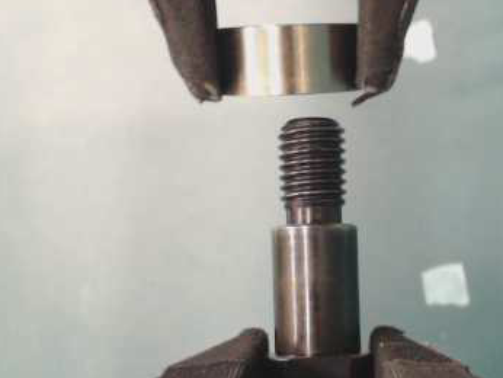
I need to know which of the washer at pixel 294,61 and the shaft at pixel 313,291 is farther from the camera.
The shaft

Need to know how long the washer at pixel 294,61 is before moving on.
19 millimetres

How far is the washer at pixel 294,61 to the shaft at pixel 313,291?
41 millimetres

